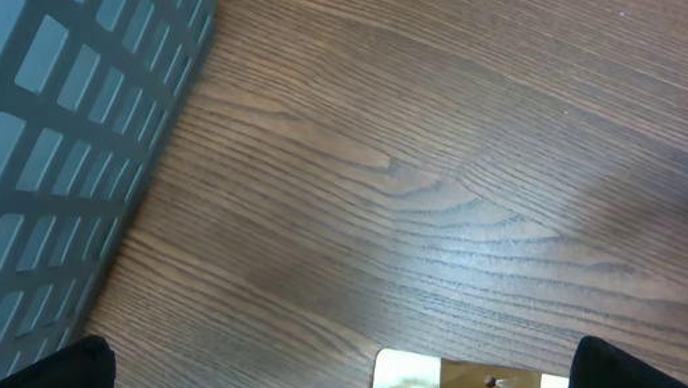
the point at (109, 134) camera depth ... 23 cm
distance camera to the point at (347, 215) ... 31 cm
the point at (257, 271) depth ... 30 cm
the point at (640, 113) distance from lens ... 31 cm
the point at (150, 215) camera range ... 31 cm
